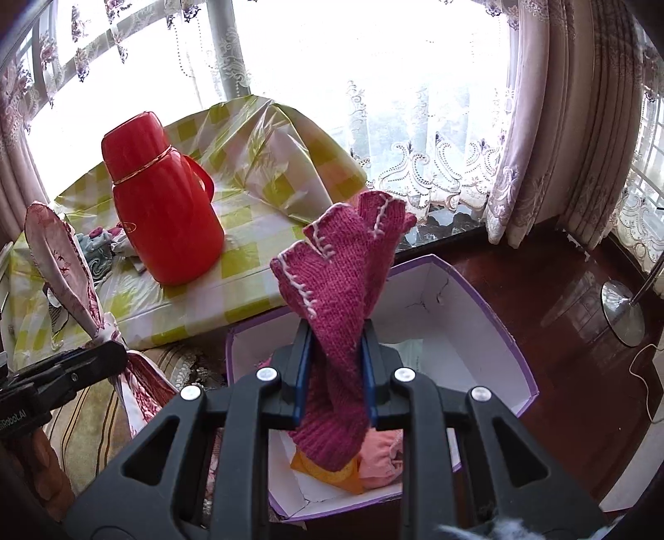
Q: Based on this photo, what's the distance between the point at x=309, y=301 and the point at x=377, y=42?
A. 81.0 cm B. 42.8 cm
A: A
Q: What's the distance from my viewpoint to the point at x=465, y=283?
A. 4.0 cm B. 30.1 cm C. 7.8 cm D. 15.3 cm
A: B
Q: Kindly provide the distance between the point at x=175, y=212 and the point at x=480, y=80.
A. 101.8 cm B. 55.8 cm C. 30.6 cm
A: A
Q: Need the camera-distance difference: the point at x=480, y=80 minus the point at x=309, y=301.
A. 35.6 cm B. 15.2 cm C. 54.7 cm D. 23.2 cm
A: C
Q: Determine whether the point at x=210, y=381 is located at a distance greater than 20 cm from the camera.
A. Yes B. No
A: A
